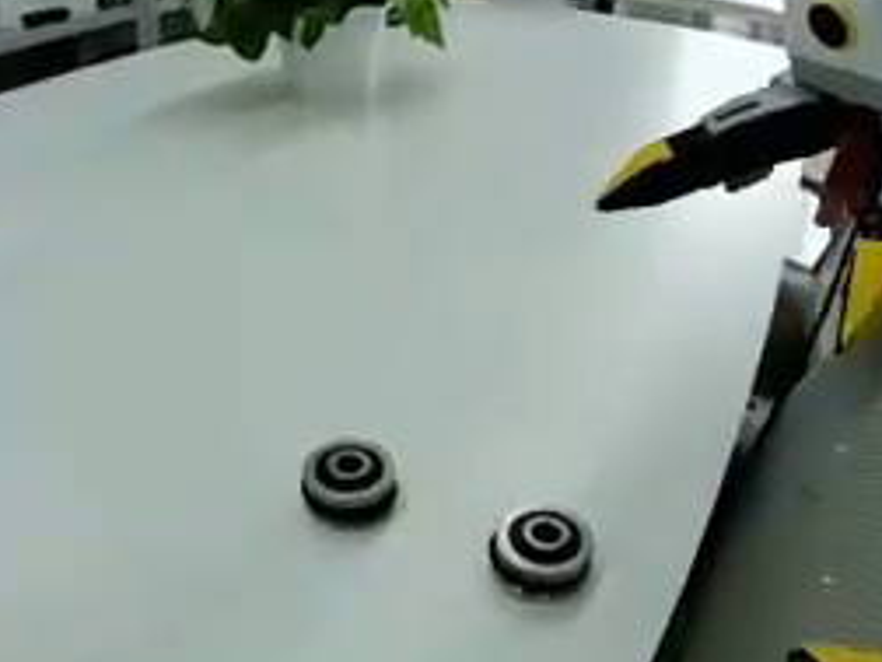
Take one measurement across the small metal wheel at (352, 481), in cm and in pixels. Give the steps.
True size ≈ 4.2 cm
Edge pixels: (302, 481), (397, 481)
Size in the image = 397 - 302 = 95 px
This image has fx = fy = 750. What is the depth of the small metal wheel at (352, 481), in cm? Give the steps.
Distance from the camera = focal length * true size / size in the image = 750 * 4.2 / 95 = 33.2 cm
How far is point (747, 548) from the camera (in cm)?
31.7
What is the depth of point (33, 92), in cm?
111.6
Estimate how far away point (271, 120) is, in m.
0.876
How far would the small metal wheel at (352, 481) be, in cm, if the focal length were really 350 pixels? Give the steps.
Distance from the camera = focal length * true size / size in the image = 350 * 4.2 / 95 = 15.5 cm
